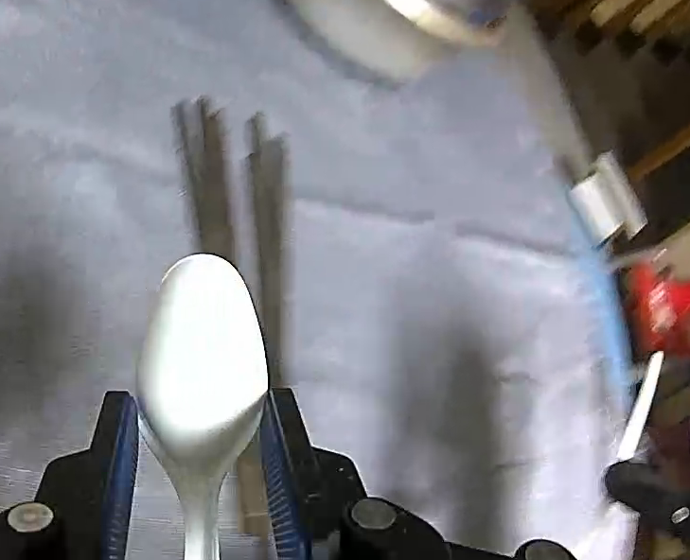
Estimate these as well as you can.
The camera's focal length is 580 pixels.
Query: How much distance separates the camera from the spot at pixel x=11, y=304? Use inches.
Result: 9.5 inches
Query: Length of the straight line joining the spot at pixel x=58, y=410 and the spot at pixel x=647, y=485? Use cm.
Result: 26.7 centimeters
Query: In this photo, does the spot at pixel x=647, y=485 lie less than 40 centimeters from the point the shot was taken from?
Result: yep
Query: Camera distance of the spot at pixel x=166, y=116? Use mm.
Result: 341 millimeters
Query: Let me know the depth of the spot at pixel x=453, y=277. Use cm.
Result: 45.5 centimeters
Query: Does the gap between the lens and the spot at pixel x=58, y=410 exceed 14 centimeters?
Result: yep
